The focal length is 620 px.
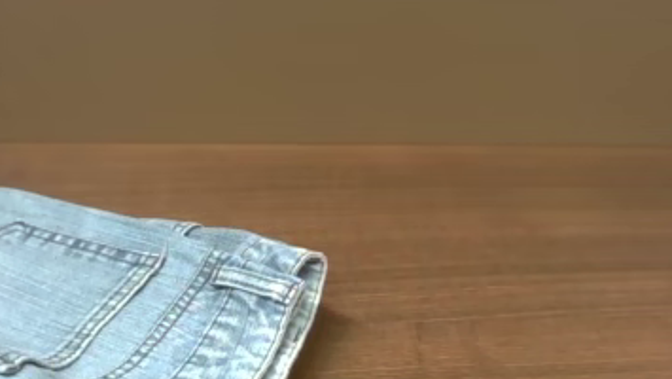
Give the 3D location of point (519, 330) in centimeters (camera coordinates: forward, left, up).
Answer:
(38.2, -11.6, -8.9)

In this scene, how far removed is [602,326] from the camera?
389mm

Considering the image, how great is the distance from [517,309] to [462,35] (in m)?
0.292

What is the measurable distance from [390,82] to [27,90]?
341mm

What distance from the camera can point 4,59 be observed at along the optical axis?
0.567m

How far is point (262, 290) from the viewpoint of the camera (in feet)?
1.086

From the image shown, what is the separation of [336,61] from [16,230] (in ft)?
1.052

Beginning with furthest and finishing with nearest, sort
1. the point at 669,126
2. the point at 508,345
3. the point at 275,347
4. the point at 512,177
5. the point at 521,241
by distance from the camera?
the point at 669,126, the point at 512,177, the point at 521,241, the point at 508,345, the point at 275,347

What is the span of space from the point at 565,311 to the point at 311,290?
175 mm

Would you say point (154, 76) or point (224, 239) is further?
point (154, 76)

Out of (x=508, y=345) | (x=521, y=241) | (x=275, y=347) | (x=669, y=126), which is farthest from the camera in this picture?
(x=669, y=126)

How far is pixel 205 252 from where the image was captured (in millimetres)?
359

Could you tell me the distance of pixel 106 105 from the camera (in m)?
0.594

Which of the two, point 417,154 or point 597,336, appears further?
point 417,154

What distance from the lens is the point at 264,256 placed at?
357 mm

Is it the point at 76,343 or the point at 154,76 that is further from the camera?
the point at 154,76

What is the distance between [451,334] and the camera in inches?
14.81

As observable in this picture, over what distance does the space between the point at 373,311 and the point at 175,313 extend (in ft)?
0.420

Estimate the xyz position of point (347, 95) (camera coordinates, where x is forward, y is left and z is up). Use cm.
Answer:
(60.7, -1.2, 9.2)

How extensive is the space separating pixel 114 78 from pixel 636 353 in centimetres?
49.1

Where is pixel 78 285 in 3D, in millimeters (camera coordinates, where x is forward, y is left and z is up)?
(351, 145, -54)

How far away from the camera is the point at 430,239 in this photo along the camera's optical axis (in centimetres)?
47.5

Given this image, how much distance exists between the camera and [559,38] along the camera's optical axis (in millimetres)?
595
